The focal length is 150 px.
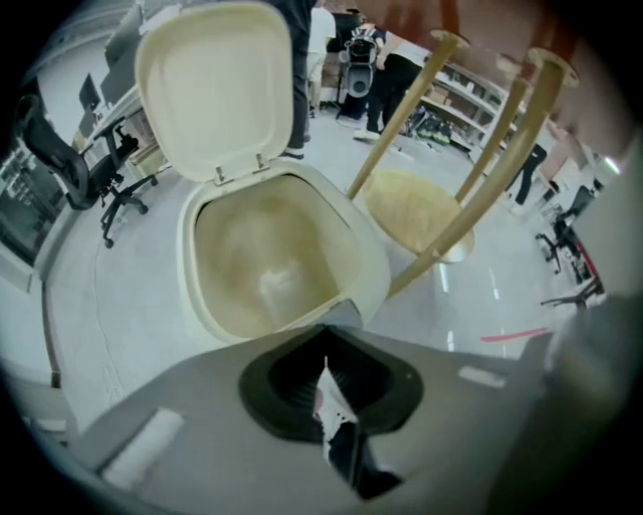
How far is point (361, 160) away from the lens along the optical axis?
1.050 m

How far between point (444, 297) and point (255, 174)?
772mm

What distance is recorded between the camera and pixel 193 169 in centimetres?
15.7

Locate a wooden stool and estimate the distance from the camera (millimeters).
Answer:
(417, 212), 365 millimeters

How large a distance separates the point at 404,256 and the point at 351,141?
1241mm

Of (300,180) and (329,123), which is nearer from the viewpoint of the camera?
(300,180)

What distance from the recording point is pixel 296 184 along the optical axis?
242 millimetres

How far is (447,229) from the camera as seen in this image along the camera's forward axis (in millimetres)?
230

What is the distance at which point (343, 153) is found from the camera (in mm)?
1084

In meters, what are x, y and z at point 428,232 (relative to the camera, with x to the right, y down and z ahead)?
(0.260, -0.044, 0.331)

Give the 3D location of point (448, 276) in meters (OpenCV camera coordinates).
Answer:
(0.583, 0.120, 0.584)

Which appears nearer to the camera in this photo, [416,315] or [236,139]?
[236,139]

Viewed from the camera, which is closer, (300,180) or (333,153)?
(300,180)

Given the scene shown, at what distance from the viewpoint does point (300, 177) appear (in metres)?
0.228

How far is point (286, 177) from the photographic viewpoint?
237 mm

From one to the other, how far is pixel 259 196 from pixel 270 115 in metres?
0.131

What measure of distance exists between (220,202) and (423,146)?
2347 millimetres

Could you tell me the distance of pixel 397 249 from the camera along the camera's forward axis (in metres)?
0.639
